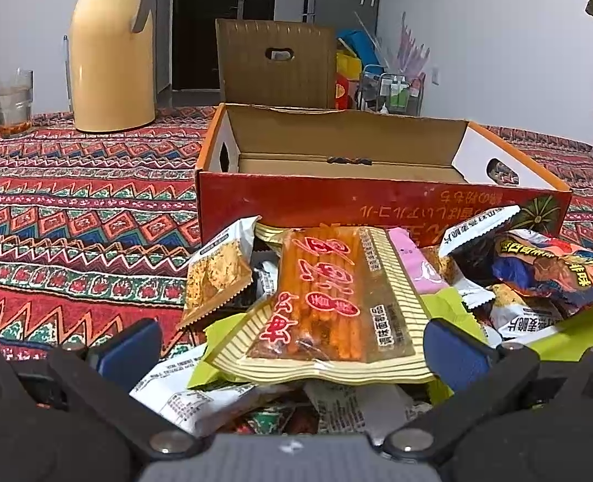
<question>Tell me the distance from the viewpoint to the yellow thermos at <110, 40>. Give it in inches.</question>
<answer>About 20.2 in</answer>
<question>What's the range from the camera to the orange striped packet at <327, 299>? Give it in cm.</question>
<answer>About 19.3 cm</answer>
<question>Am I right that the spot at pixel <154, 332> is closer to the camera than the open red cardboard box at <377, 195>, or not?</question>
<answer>Yes</answer>
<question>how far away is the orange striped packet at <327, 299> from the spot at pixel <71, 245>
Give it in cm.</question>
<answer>About 23.1 cm</answer>
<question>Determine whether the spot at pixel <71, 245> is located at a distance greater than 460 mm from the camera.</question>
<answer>No</answer>
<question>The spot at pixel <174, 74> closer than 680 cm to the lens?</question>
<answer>Yes</answer>
